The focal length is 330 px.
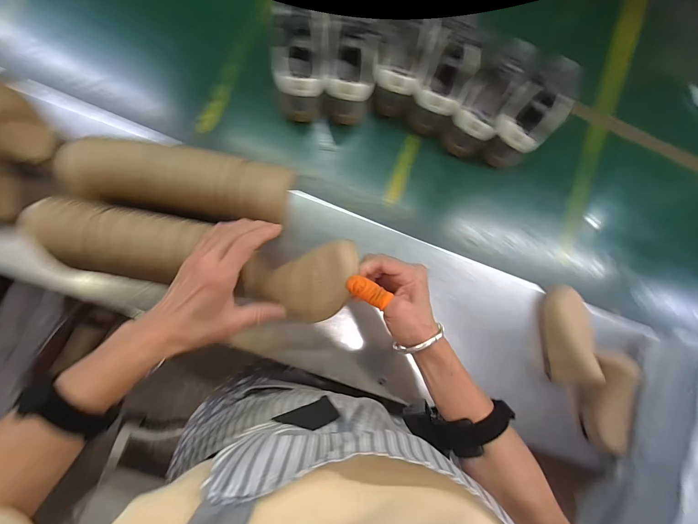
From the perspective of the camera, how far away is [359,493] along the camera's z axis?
20.0cm

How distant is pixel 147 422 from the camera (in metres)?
1.110

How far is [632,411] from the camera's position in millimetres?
552

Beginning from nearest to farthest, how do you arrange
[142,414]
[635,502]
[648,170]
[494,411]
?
[494,411]
[635,502]
[648,170]
[142,414]

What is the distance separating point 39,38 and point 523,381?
105.3cm

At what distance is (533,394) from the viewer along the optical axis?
0.627m

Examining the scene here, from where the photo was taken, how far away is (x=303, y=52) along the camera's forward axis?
0.540 meters

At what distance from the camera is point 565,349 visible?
0.548 meters

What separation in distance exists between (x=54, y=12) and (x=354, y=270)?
2.323 feet

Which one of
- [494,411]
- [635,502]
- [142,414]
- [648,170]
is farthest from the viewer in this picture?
[142,414]

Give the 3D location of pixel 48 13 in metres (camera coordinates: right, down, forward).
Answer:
(-0.509, -0.422, 0.558)

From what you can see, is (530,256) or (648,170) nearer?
(530,256)

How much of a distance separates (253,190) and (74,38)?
52.8 cm

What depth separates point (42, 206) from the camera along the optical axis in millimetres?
349

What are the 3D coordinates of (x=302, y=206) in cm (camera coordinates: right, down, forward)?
(-7.6, -9.1, 54.2)

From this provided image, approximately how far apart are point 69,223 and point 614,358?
796mm

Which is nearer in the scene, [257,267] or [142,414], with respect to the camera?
[257,267]

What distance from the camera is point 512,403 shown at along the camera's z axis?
2.090 feet

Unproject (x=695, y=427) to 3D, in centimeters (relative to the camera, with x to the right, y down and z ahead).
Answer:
(50.9, 24.2, 48.2)

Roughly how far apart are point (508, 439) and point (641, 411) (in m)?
0.427

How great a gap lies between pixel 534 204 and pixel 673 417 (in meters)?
0.399

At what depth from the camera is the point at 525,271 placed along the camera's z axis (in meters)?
0.605

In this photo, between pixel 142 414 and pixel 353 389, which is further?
pixel 142 414
